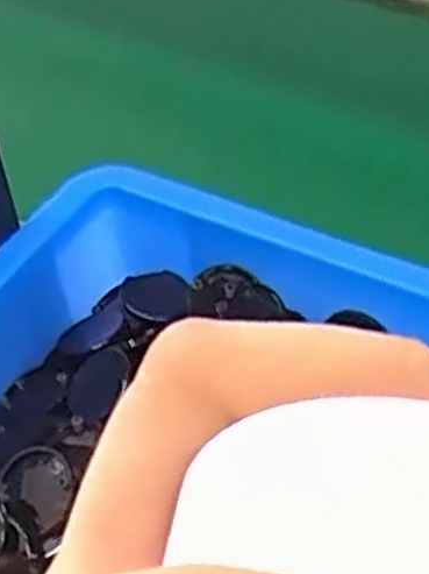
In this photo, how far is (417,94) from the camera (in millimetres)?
777

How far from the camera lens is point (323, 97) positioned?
0.786 metres

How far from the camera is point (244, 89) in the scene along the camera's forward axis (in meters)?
0.774

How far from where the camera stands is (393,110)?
0.776m

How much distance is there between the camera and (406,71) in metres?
0.786
